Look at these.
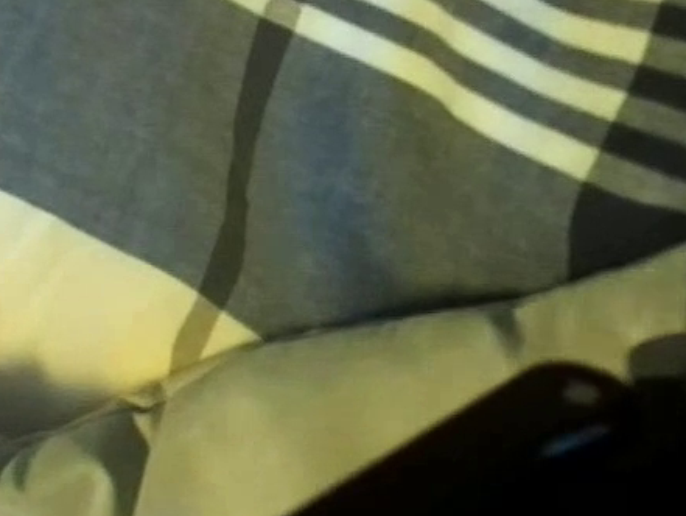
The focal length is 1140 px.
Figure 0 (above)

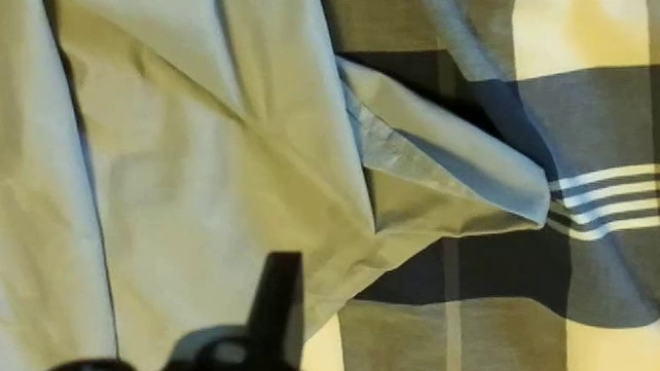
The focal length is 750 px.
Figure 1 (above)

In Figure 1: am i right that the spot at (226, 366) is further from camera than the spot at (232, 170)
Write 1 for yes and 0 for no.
0

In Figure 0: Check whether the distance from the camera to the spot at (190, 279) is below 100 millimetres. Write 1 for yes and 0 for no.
0

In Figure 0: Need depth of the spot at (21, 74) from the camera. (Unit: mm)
Looks like 271 millimetres.

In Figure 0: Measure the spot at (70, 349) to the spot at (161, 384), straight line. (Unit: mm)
26 millimetres

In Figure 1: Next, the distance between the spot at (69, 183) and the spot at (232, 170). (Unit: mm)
~99 millimetres

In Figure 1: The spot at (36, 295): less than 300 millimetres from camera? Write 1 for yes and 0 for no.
0

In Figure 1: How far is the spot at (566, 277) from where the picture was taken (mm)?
It's roughly 453 millimetres from the lens.

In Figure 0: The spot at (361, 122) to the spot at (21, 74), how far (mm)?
Estimated: 90 millimetres.

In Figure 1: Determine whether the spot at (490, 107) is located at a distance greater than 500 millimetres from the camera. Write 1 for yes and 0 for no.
0

